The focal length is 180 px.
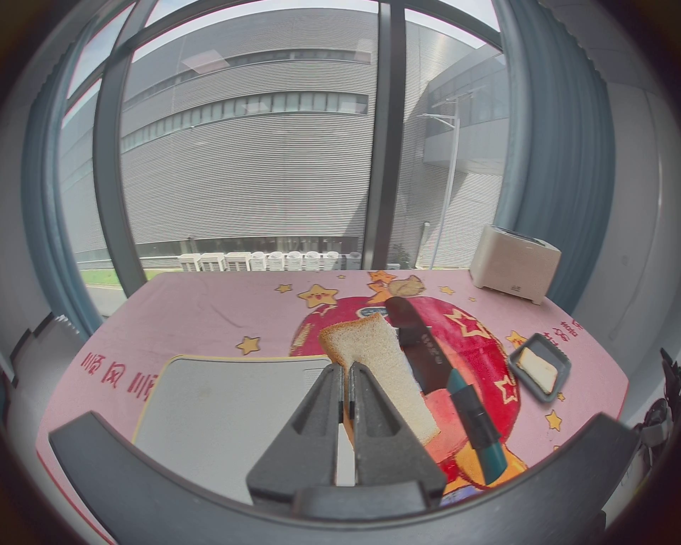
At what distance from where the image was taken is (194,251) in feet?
2.516

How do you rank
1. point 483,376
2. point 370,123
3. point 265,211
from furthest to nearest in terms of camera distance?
1. point 265,211
2. point 370,123
3. point 483,376

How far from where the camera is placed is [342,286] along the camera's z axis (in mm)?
426

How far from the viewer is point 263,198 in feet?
2.214

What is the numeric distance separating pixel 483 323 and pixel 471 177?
670 mm

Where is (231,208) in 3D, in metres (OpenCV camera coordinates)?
(-0.455, -0.270, 0.681)

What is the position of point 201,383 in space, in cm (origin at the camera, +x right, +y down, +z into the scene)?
(-20.0, 15.9, 20.4)

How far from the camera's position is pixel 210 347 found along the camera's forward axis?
0.261m

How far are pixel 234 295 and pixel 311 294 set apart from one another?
0.181 m

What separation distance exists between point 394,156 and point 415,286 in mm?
480

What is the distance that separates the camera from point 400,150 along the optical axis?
0.577 meters

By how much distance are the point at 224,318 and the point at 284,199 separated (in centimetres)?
52.0

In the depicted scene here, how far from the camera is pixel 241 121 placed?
52.5 cm

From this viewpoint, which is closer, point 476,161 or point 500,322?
point 500,322

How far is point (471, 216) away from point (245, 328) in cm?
95.5

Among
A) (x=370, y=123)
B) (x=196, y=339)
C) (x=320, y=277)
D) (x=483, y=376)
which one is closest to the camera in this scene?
(x=483, y=376)

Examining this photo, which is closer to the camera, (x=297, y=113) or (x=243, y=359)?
(x=243, y=359)

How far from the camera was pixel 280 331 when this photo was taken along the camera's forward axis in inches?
12.05

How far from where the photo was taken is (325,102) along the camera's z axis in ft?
1.714

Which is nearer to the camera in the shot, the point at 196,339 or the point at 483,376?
the point at 483,376

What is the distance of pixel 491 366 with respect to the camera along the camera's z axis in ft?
0.735

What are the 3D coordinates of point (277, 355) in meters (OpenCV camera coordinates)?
(-0.096, 0.128, 0.264)

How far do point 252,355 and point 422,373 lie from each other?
0.814 feet
